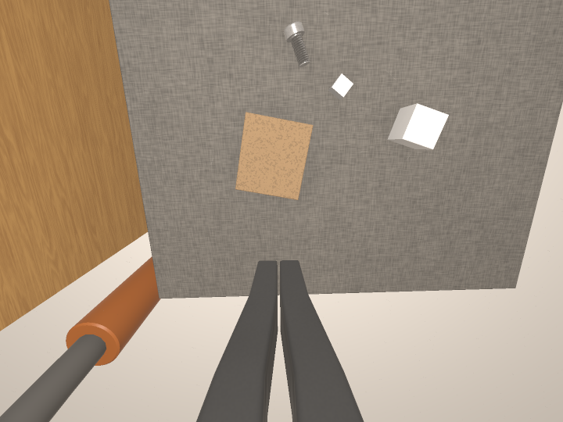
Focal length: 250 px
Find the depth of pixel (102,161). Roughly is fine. 60 centimetres
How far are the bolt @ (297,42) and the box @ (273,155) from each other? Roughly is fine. 14 centimetres
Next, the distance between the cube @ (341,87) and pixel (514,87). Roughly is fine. 25 centimetres
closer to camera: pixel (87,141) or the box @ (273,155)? the box @ (273,155)
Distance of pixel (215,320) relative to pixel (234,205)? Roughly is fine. 137 centimetres
